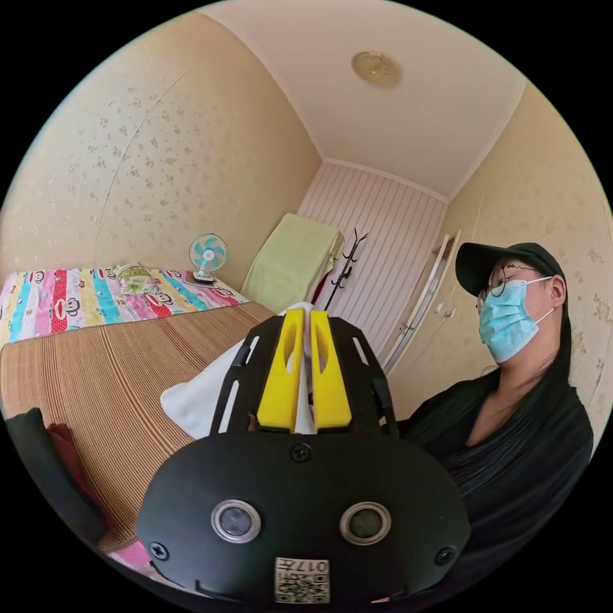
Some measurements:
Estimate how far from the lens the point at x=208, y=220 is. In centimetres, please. Approximately 196.5 cm.
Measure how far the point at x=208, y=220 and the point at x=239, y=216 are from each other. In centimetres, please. Approximately 54.1 cm.
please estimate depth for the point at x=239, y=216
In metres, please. Approximately 2.361 m.
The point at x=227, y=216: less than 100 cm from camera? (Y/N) N.
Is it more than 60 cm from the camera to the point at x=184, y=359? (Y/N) Y.
